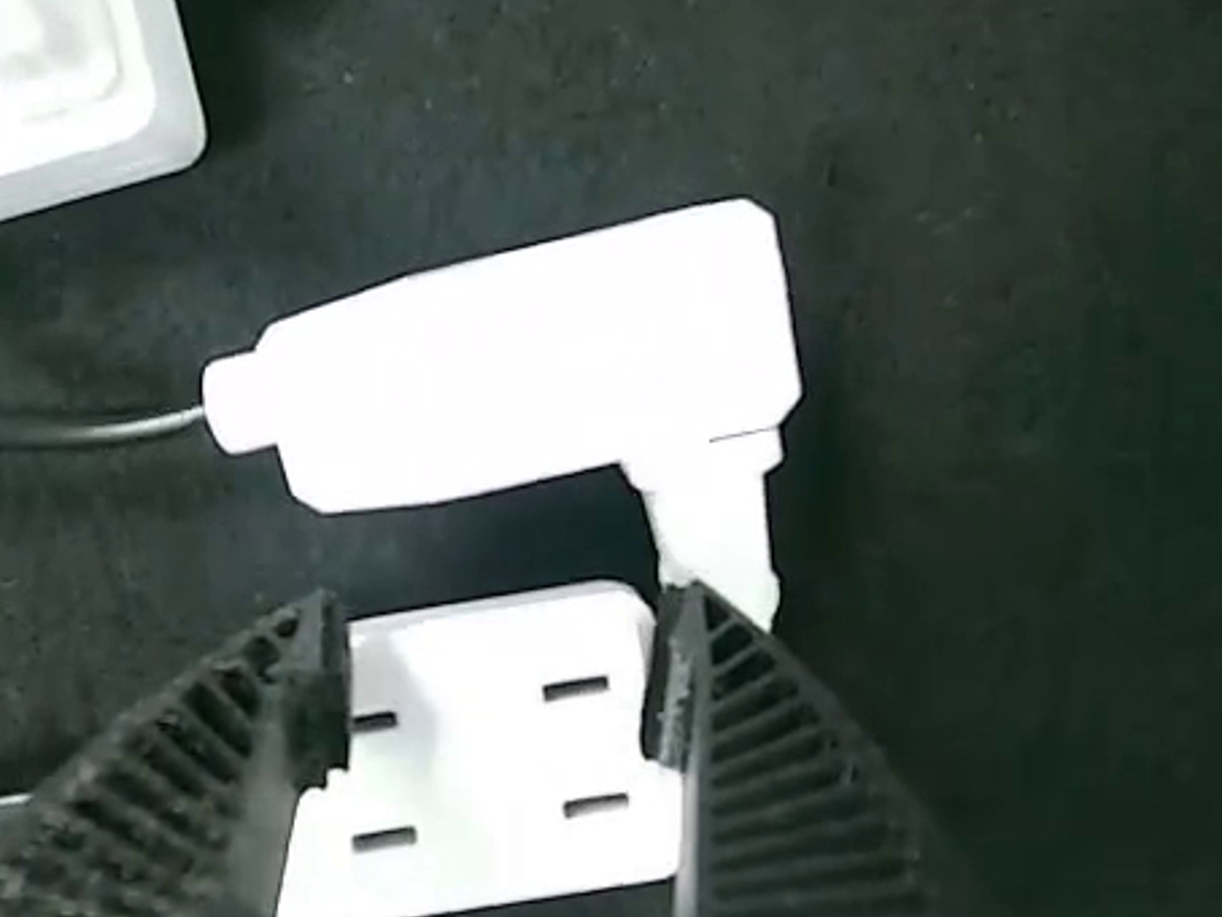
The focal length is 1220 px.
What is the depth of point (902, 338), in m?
0.133
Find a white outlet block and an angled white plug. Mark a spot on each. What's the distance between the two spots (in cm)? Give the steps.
White outlet block: at (478, 780), depth ≈ 13.1 cm
Angled white plug: at (532, 389), depth ≈ 11.2 cm
Difference in the image plane ≈ 4.1 cm
Depth difference = 13.1 − 11.2 = 1.9 cm
Straight-line distance = √(difference in the image plane² + depth difference²) = √(4.1² + 1.9²) = 4.5 cm
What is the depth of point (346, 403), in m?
0.115
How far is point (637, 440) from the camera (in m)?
0.114
